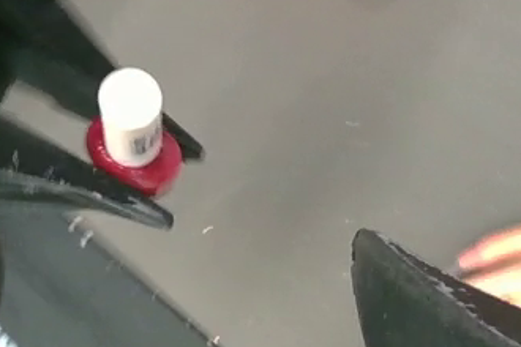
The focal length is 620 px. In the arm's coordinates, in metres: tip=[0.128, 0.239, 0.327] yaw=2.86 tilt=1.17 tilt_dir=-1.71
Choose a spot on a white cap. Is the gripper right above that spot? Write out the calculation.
White cap: at (128, 97)
Where the gripper would land: (326, 299)
Error right in the image: about -0.016 m
Error up in the image: about 0.039 m
Image right, in the arm's axes = (cos(yaw), sin(yaw)) = (cos(2.86), sin(2.86)) = (-0.961, 0.278)
Image up, in the arm's axes = (-sin(yaw), cos(yaw)) = (-0.278, -0.961)
Move = error right * image right + error up * image up = -0.016 * (-0.961, 0.278) + 0.039 * (-0.278, -0.961) = (0.005, -0.042) m
Target = tip + move = (0.128, 0.239) + (0.005, -0.042) = (0.133, 0.197) m
Distance to move = sqrt(0.005^2 + (-0.042)^2) = 0.042 m
Lined up (within 0.02 m)? 0.042 >= 0.02, so no
